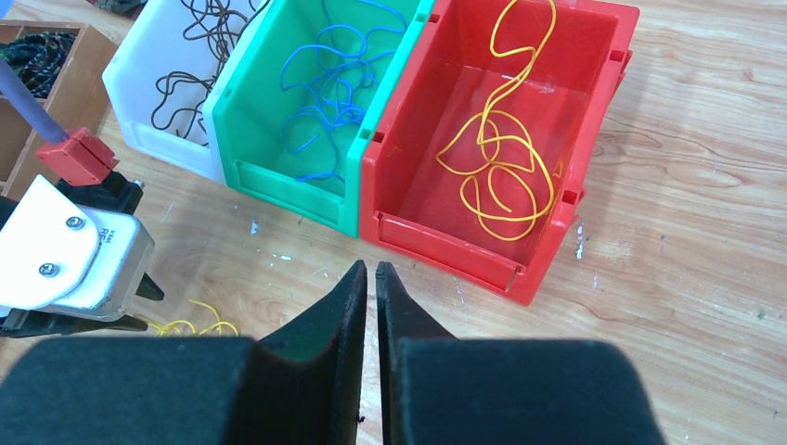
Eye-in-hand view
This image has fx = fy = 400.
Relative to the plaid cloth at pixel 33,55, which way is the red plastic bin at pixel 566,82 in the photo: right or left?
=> right
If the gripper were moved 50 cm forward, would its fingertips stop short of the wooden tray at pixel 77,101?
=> no
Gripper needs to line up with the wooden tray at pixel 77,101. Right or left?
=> left
